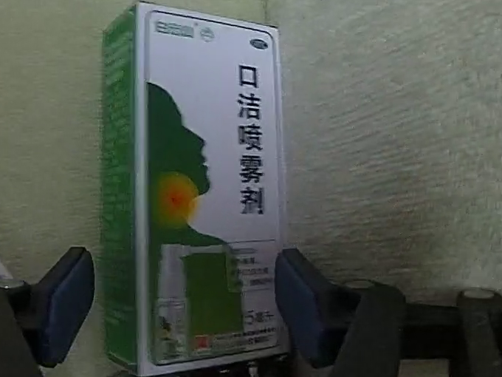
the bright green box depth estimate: 7.1 in.
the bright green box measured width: 2.5 in.
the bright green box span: 4.7 in.
